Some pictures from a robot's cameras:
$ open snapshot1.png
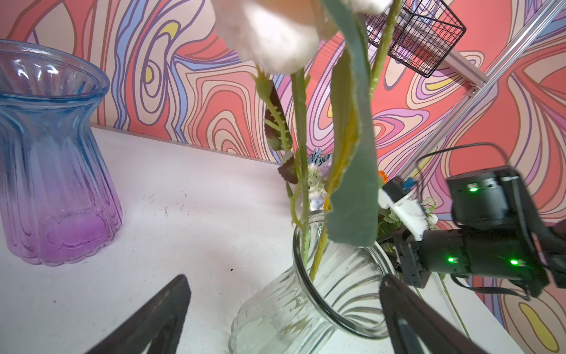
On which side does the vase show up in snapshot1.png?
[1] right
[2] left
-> [2]
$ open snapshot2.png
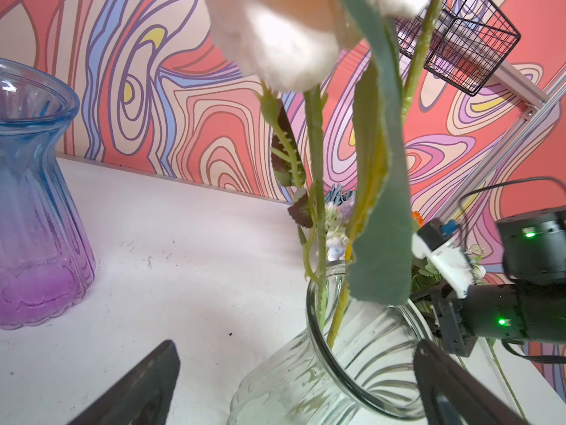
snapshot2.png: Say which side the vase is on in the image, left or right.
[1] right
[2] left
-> [2]
